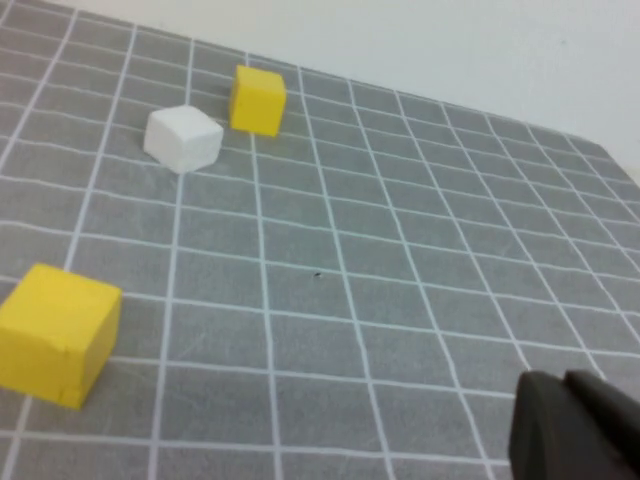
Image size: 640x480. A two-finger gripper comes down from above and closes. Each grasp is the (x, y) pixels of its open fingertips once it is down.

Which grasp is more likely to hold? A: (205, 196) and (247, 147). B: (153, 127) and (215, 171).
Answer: B

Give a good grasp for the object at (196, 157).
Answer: [[142, 120], [225, 180]]

